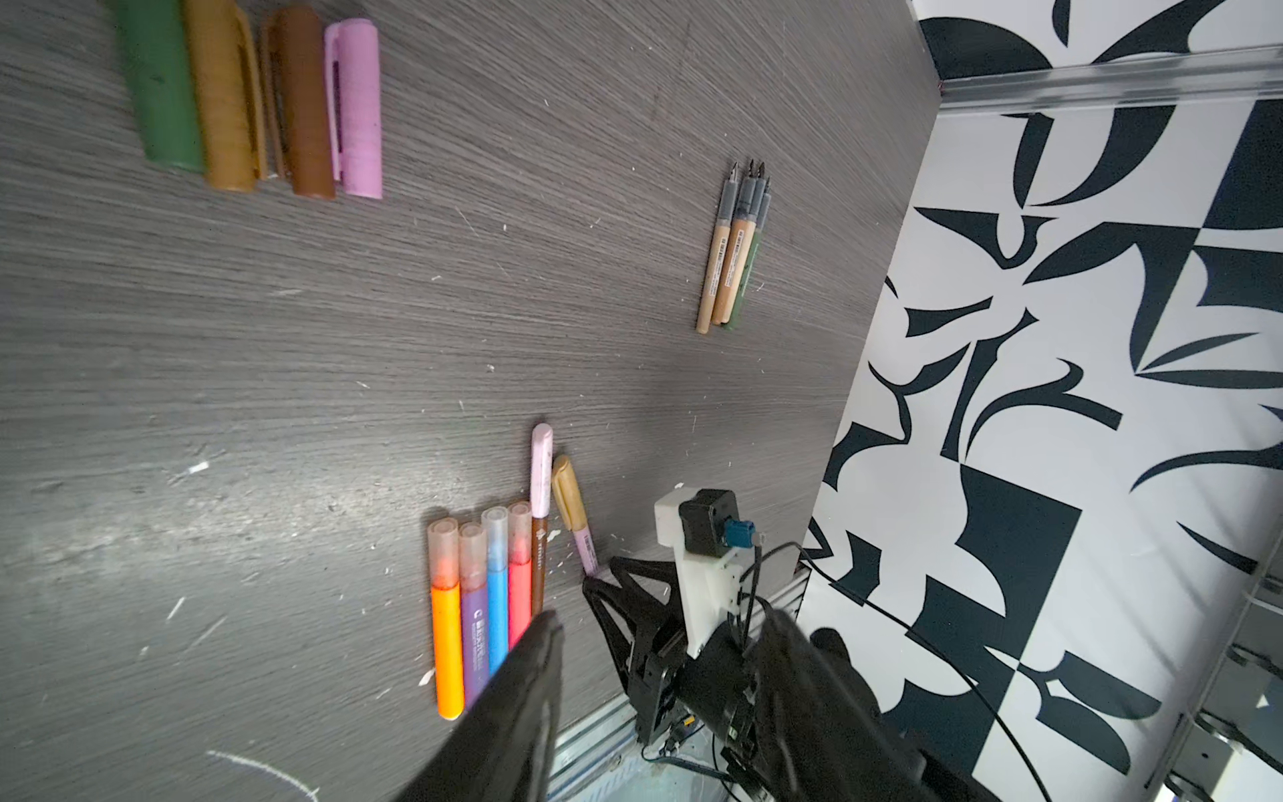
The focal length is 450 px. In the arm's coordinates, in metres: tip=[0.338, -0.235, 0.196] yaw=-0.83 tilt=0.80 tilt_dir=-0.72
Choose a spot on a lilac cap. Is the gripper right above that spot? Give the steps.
Lilac cap: pixel (542, 472)
Going straight down, the gripper lands at: (373, 389)
Gap right in the image ≈ 0.076 m
Gap up in the image ≈ -0.072 m
Image right, in the arm's axes = (cos(yaw), sin(yaw)) = (cos(-0.83), sin(-0.83)) = (0.675, -0.738)
Image up, in the arm's axes = (-sin(yaw), cos(yaw)) = (0.738, 0.675)
Move = gap right × image right + gap up × image up = 0.076 × (0.675, -0.738) + (-0.072) × (0.738, 0.675) = (-0.002, -0.105) m
Goal = tip + move = (0.338, -0.235) + (-0.002, -0.105) = (0.336, -0.340) m
Length of the move = √((-0.002)² + (-0.105)²) = 0.105 m
Lined up (within 0.02 m)? 0.105 ≥ 0.02, so no
